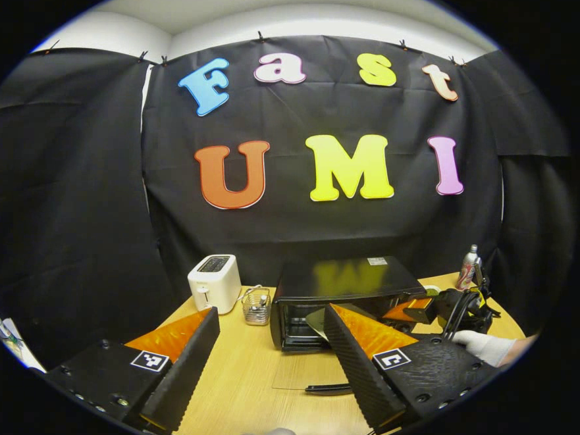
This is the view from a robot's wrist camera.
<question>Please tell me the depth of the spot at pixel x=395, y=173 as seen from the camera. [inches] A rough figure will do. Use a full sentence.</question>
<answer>From the lens, the spot at pixel x=395, y=173 is about 29 inches away.</answer>
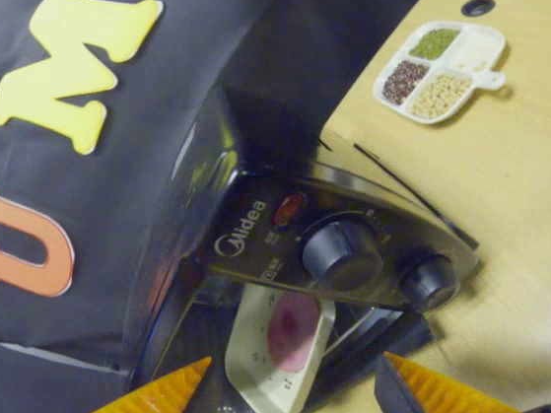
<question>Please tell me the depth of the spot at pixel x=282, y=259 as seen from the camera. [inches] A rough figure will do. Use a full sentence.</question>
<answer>From the lens, the spot at pixel x=282, y=259 is about 5 inches away.</answer>
